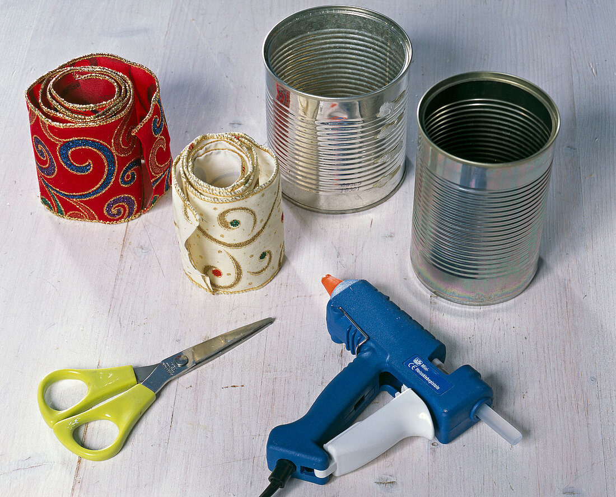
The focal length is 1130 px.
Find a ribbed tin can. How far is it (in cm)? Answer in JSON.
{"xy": [481, 184], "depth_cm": 63.7}
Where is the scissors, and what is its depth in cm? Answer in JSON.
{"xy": [127, 390], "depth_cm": 66.2}
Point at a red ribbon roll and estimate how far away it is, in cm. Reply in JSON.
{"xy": [99, 139], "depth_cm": 71.2}
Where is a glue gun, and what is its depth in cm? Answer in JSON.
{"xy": [371, 374], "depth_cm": 65.1}
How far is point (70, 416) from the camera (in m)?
0.654
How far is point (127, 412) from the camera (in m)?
0.650
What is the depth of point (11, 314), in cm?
71.3
